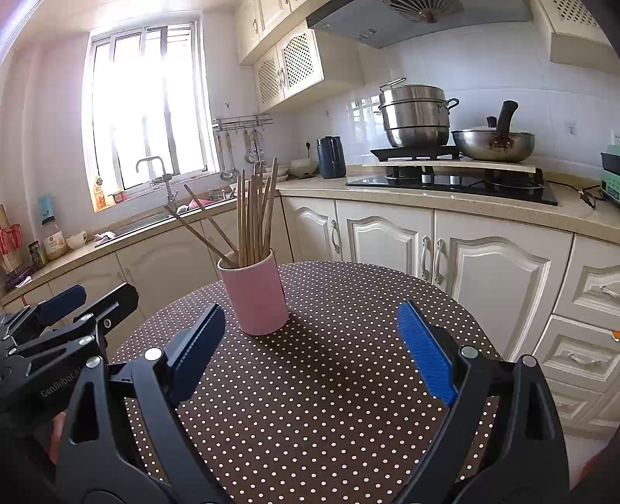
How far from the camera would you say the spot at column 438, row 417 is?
6.1in
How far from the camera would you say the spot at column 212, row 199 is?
56.9in
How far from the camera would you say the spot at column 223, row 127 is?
59.2in
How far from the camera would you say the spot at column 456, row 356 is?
2.6in
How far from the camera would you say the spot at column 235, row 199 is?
44.1in
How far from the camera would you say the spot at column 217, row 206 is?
41.2in
